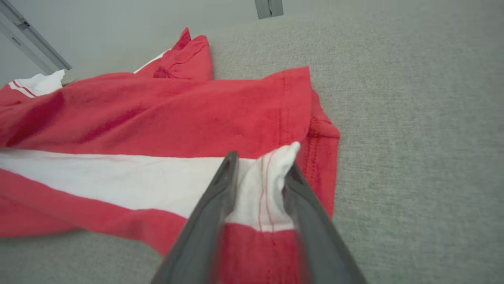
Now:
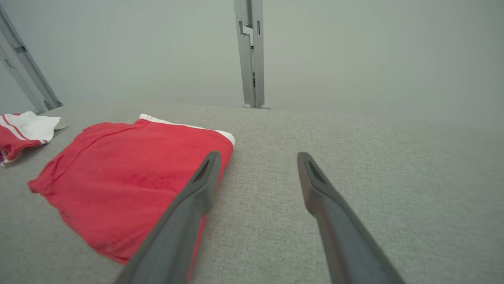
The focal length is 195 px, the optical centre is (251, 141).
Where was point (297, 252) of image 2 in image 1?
[365, 148]
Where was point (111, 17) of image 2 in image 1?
out of view
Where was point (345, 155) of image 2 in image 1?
[414, 29]
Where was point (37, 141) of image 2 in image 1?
[46, 95]
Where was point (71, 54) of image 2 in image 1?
[69, 16]
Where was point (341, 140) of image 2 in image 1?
[403, 15]
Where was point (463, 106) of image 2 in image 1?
out of view
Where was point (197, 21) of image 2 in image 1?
out of view
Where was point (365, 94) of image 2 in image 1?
out of view
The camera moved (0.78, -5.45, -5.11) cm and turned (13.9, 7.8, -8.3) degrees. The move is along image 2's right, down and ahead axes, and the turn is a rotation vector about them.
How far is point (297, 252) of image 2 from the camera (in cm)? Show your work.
Match in image 1: (365, 148)
Lens distortion: small
Without the rotation = (365, 148) rotated by (-13.9, -7.8, 8.3) degrees = (331, 209)
Disparity in y = 209 - 252 = -43 px
Pixels from centre = 209 - 141 = 68 px
Depth = (focal length × move down - pixels from centre × move ahead) / disparity = (195 × (-5.45) - 68 × (-5.11)) / (-43) = (-1062.75 - (-347.48)) / (-43) = -715.27 / (-43) = 16.6 cm
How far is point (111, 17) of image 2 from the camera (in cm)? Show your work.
Match in image 1: out of view, so can't triangulate
Depth by eye ≈ 64.3 cm
